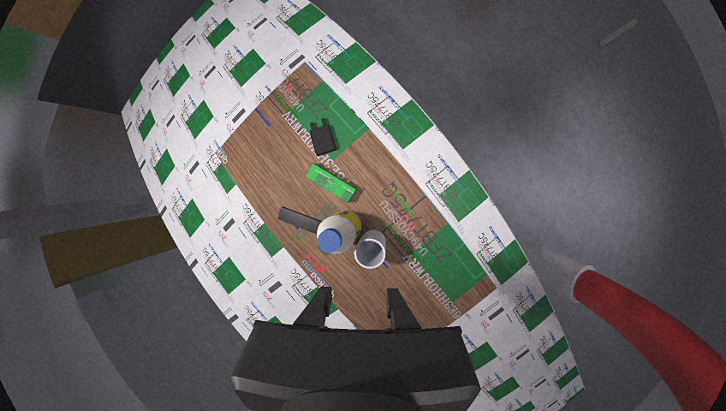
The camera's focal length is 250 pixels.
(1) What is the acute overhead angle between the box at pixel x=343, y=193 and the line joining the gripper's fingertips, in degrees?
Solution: 30
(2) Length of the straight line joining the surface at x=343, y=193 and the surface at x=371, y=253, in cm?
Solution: 12
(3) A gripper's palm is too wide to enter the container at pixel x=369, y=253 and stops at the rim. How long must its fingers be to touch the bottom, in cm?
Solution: 8
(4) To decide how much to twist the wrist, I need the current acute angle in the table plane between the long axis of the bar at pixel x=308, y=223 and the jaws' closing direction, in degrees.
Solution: 18
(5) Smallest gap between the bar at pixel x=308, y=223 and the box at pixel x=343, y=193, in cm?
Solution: 5
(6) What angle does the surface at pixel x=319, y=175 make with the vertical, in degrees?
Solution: 90
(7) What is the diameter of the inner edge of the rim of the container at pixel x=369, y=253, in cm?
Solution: 4
